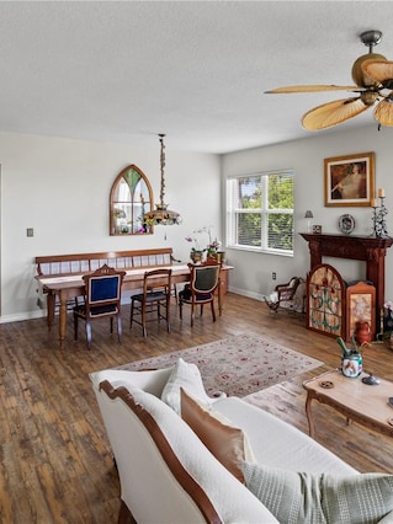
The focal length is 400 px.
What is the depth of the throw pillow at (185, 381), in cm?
203.1
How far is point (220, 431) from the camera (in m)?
1.40
